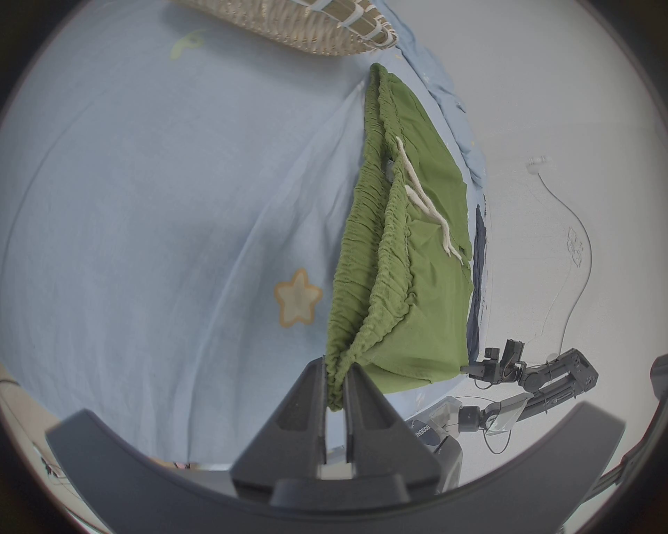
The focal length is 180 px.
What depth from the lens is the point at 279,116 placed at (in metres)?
0.104

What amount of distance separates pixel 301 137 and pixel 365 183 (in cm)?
6.2

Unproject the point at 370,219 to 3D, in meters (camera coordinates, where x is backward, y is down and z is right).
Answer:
(-0.132, -0.036, 0.028)

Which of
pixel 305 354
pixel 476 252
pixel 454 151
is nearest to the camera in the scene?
pixel 305 354

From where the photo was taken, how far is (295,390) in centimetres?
6.3

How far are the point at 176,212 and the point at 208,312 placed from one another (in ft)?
0.175

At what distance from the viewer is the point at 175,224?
70mm

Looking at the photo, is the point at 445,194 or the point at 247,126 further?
the point at 445,194

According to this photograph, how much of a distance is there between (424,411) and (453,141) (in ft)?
2.841

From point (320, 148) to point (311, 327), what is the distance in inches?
5.40

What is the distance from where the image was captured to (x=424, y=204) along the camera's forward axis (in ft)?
0.611

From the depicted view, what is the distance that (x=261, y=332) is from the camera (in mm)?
100

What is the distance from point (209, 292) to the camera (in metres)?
0.082

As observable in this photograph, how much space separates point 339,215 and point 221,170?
0.292ft

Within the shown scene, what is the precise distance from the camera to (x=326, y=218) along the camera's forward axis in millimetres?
132

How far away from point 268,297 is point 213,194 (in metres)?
0.066

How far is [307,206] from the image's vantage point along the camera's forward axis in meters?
0.121

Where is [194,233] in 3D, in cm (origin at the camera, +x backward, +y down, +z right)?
(-7.7, -1.7, -7.0)

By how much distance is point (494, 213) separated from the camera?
0.896m

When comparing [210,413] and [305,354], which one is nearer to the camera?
[210,413]

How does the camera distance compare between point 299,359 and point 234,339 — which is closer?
point 234,339

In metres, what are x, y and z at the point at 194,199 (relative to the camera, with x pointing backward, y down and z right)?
(-0.076, -0.035, -0.072)

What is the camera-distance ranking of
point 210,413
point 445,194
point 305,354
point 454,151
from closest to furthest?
point 210,413 < point 305,354 < point 445,194 < point 454,151
